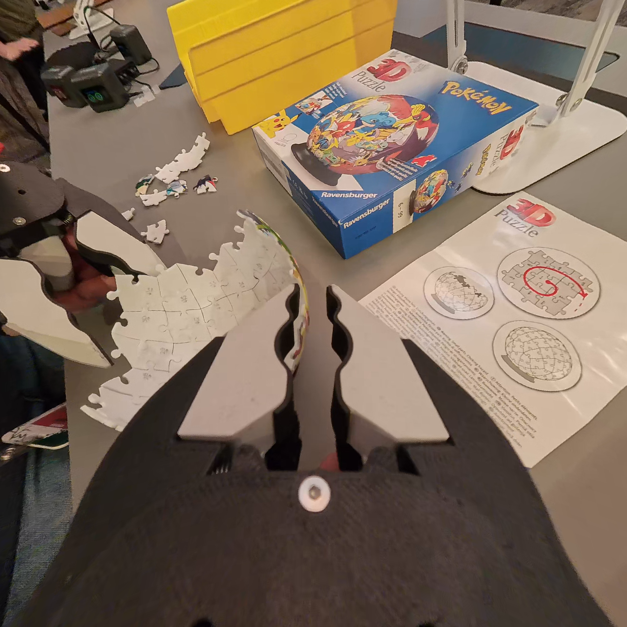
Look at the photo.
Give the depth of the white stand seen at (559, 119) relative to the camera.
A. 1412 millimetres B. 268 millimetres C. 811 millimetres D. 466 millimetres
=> B.
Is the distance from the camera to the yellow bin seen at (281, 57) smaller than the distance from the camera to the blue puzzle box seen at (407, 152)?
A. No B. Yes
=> A.
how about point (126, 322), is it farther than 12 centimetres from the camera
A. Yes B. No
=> A.
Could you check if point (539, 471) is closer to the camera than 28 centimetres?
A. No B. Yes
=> B.
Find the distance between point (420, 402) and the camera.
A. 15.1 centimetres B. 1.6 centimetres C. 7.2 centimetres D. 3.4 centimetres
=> C.
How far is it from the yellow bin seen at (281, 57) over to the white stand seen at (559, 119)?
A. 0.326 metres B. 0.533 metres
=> A.
